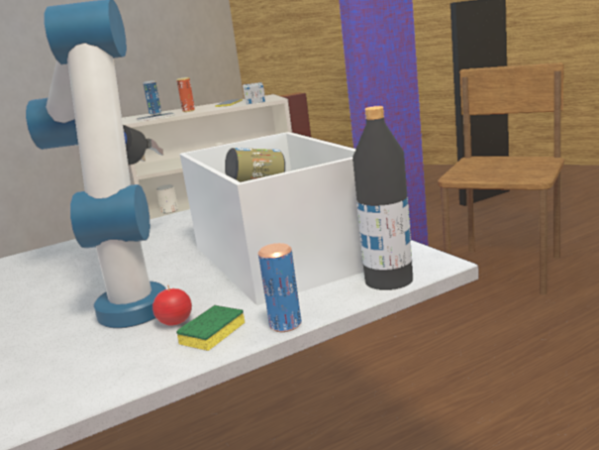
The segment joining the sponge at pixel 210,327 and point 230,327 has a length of 3.5 centimetres.
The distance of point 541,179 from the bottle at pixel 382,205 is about 150.3 centimetres.
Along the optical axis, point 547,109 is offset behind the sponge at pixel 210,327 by 157.1 centimetres.
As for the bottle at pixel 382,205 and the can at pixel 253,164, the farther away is the can.
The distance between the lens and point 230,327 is 98.3 centimetres.
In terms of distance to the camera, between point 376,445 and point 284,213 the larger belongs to point 376,445.
